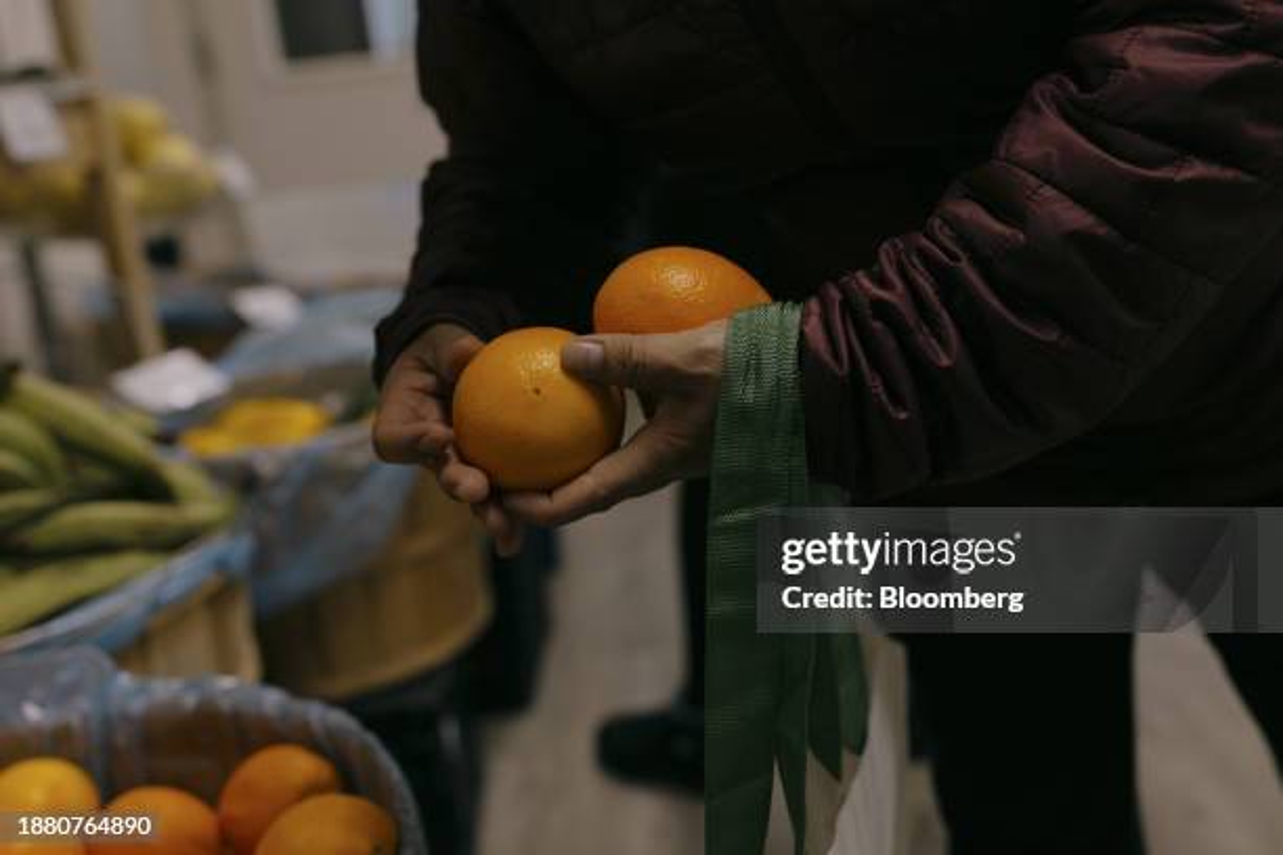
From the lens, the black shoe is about 2006 millimeters away.
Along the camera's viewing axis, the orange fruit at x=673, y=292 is 1030 millimeters out.
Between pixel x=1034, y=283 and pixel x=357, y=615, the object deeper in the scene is pixel x=357, y=615.
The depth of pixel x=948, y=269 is 974 millimeters.
